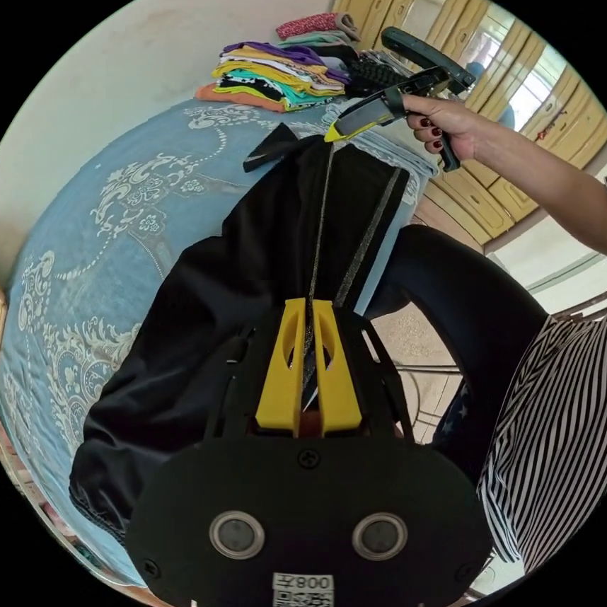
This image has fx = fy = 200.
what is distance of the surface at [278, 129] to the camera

About 40.6cm.

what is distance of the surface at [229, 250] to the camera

About 28.3cm.

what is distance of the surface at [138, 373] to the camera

About 21.6cm.

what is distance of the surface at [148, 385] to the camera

About 21.6cm.

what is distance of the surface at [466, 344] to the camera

About 27.4cm.

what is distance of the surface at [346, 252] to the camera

About 31.1cm.

